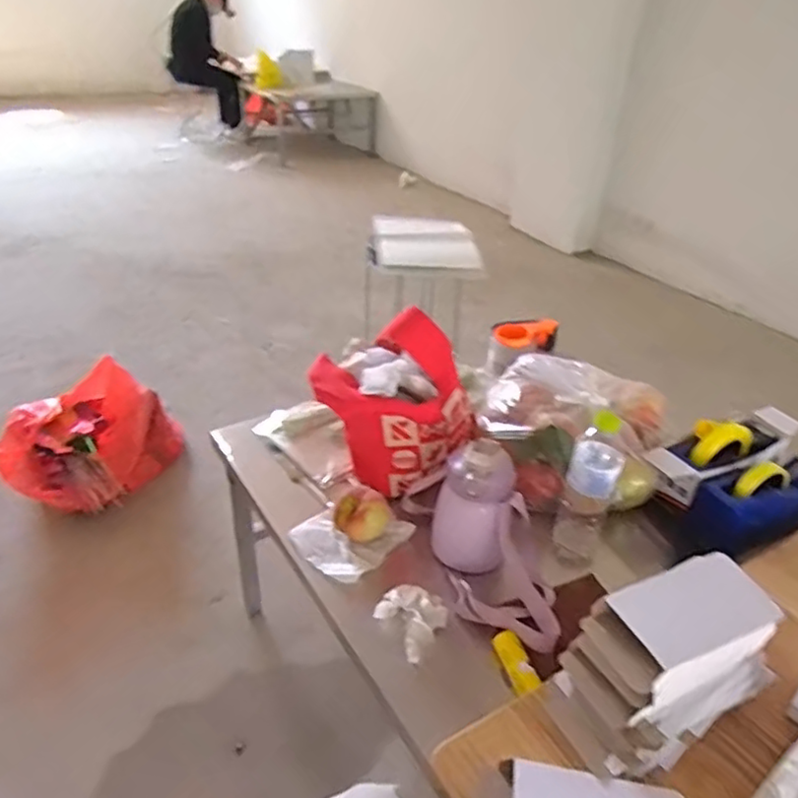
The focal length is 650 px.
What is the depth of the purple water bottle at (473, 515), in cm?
88.3
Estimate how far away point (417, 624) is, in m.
0.800
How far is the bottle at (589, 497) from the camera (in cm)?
89.5
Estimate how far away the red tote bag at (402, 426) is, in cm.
100.7
